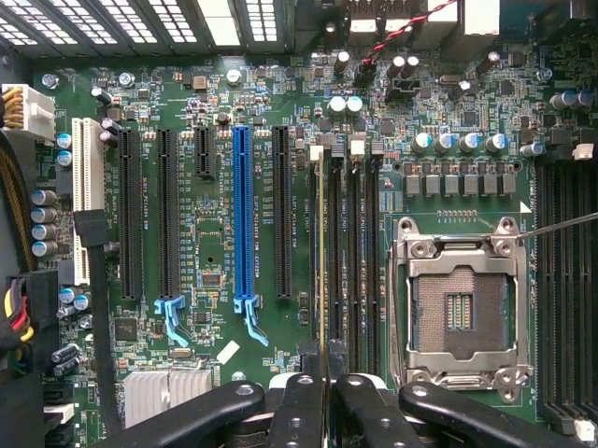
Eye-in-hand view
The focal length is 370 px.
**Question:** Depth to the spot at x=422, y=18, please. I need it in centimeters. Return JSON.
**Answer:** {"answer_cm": 16.8}

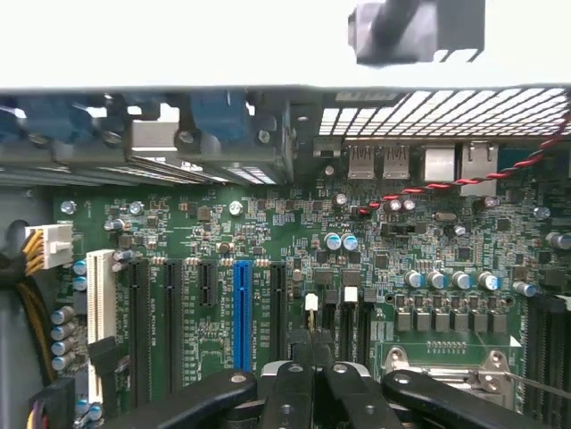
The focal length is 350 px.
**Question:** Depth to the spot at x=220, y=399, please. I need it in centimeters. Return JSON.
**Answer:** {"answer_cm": 8.3}

